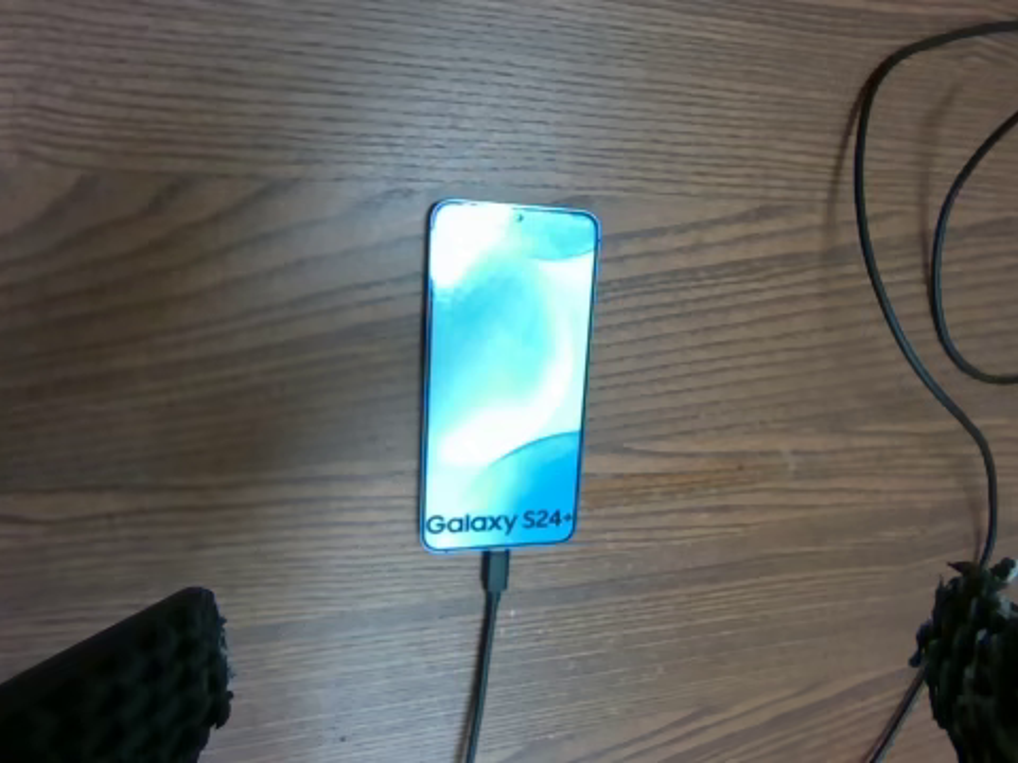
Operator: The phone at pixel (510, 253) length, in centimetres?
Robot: 15.7
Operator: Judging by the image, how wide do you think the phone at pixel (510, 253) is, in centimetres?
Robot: 7.4
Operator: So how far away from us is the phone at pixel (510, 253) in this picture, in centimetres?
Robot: 29.9
